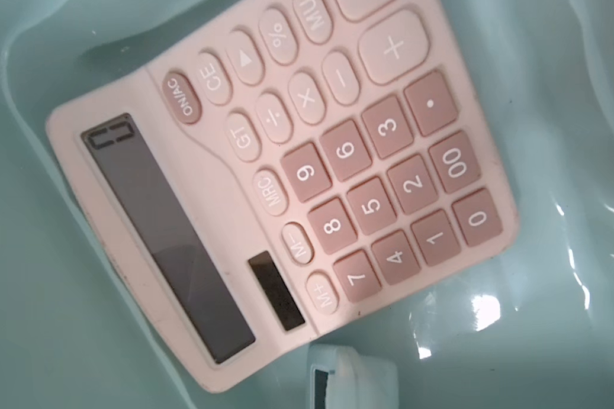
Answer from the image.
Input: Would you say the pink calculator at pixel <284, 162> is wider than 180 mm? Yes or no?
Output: no
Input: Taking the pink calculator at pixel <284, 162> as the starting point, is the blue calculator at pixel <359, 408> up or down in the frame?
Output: down
